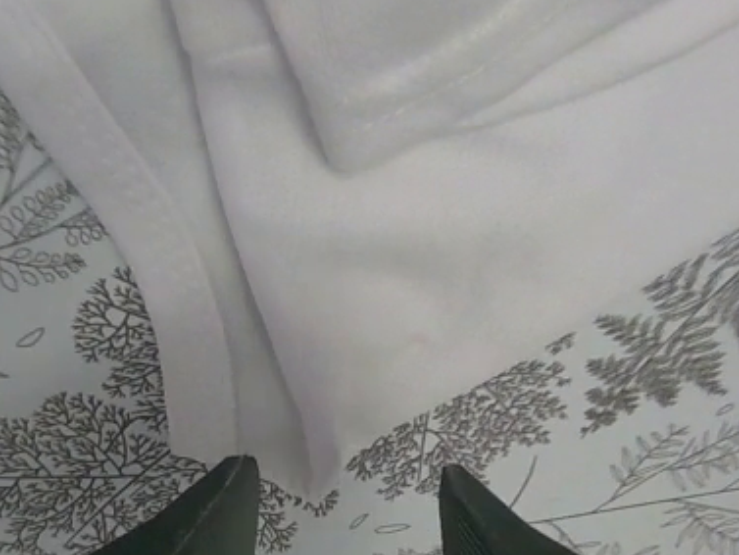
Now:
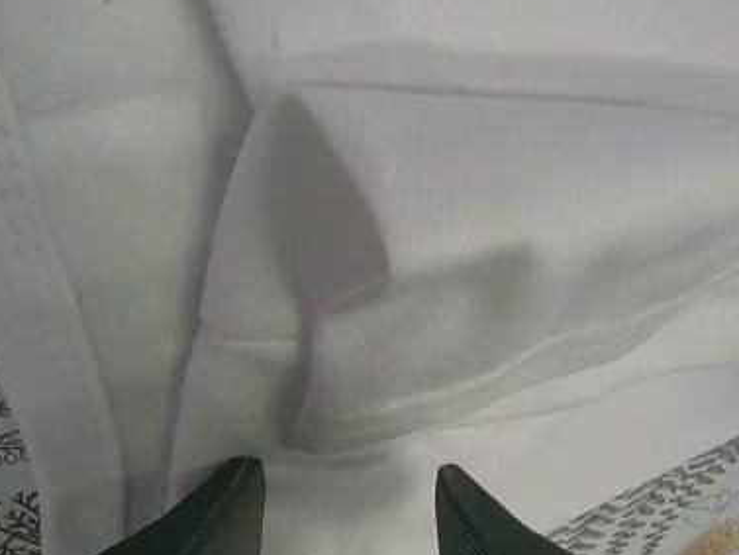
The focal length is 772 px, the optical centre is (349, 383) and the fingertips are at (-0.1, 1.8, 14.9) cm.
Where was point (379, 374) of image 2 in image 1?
[340, 29]
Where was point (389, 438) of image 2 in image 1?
[421, 140]
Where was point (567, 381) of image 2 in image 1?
[646, 24]
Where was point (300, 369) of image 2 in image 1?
[287, 73]
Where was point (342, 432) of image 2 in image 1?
[350, 125]
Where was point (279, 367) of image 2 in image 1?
[271, 79]
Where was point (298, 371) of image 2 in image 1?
[287, 76]
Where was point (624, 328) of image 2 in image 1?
out of view
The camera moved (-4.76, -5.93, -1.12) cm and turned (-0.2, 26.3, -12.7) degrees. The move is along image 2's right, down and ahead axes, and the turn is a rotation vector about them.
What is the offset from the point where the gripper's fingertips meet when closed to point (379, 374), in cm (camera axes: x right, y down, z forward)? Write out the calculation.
Match in image 1: (340, 29)
Lens distortion: small
Without the rotation = (340, 29) rotated by (0.2, -26.3, 12.7) degrees = (52, -42)
Disparity in y = -42 - 374 = -416 px
Pixels from centre = -42 - 383 = -425 px
Depth = (focal length · move down - pixels from centre · move ahead) / disparity = (772 · (-5.93) - (-425) · (-1.12)) / (-416) = (-4577.96 - 476) / (-416) = -5053.96 / (-416) = 12.1 cm
Right of the camera = (x - centre x) · depth / focal length = (379 - 349) · 12.1 / 772 = 0.5 cm
Down from the camera = (y - centre y) · depth / focal length = (374 - 383) · 12.1 / 772 = -0.1 cm
Offset = (right, down, depth) - fingertips = (0.5, -0.1, 12.1) - (-0.1, 1.8, 14.9) = (0.6, -1.9, -2.8) cm
Is that point where the fingertips would close? no
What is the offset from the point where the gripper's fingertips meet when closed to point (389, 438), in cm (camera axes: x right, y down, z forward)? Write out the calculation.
Match in image 1: (421, 140)
Lens distortion: small
Without the rotation = (421, 140) rotated by (0.2, -26.3, 12.7) degrees = (113, 107)
Disparity in y = 107 - 438 = -331 px
Pixels from centre = 107 - 383 = -276 px
Depth = (focal length · move down - pixels from centre · move ahead) / disparity = (772 · (-5.93) - (-276) · (-1.12)) / (-331) = (-4577.96 - 309.12) / (-331) = -4887.08 / (-331) = 14.8 cm
Right of the camera = (x - centre x) · depth / focal length = (389 - 349) · 14.8 / 772 = 0.8 cm
Down from the camera = (y - centre y) · depth / focal length = (438 - 383) · 14.8 / 772 = 1.1 cm
Offset = (right, down, depth) - fingertips = (0.8, 1.1, 14.8) - (-0.1, 1.8, 14.9) = (0.9, -0.7, -0.1) cm
Is that point where the fingertips would close? yes
